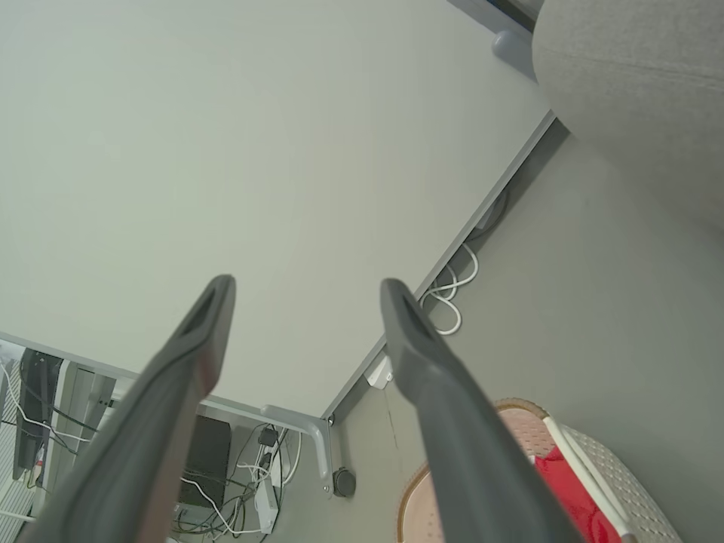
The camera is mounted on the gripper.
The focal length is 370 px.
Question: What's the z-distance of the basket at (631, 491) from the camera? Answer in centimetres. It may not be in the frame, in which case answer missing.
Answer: 38.1

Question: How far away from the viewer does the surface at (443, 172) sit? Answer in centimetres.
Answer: 72.1

